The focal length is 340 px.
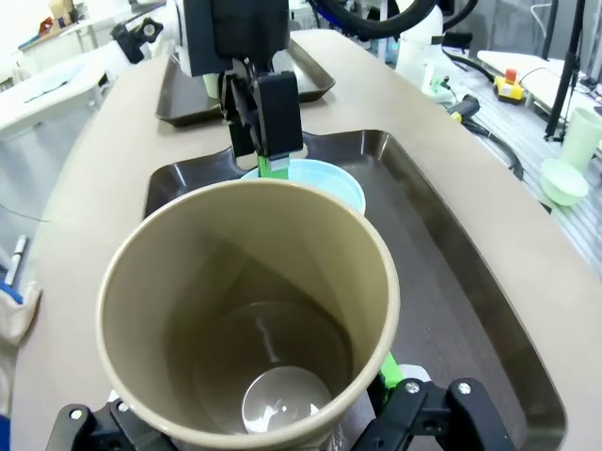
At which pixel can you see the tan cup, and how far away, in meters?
(250,311), 0.186 meters

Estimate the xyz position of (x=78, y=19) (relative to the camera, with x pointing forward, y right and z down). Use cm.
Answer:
(271.1, -239.0, -238.7)

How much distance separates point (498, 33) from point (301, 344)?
3.796m

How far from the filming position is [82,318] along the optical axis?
0.273m

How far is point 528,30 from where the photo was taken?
7.472ft

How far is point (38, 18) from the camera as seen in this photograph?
2.687 m

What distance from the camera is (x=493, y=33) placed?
2638mm

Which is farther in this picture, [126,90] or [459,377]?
[126,90]

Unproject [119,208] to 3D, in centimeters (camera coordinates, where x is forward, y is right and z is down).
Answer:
(37.2, -20.7, -3.0)

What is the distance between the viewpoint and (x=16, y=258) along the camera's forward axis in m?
1.489

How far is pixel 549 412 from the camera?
0.169 metres

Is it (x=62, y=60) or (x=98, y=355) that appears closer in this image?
(x=98, y=355)

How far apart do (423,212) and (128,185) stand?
354 millimetres

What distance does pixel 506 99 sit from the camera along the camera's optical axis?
82.6 centimetres

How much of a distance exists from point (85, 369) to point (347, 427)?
0.217m

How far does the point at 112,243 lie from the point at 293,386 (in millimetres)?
255

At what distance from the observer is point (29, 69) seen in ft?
9.076

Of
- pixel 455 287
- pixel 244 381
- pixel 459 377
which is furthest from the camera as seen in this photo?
pixel 455 287
